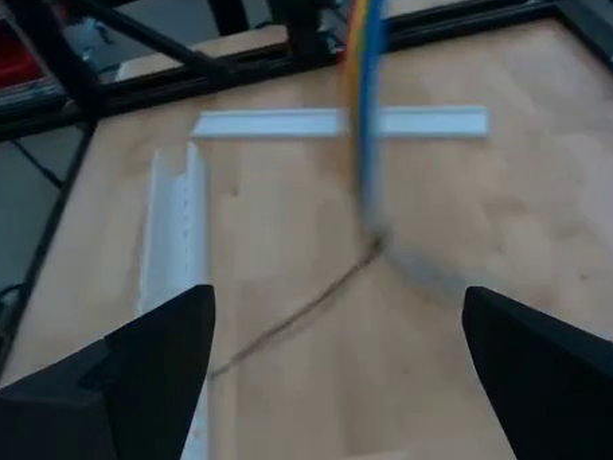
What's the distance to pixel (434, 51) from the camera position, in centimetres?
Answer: Its depth is about 68.0 centimetres.
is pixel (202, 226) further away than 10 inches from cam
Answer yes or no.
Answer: Yes.
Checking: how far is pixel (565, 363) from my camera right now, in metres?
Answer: Looks like 0.071 metres.
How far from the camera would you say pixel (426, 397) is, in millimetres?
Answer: The camera is 347 millimetres from pixel (426, 397).
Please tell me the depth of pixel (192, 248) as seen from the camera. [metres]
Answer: Depth: 0.492 metres.
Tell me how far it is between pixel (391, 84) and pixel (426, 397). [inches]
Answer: Straight line: 17.9 inches.
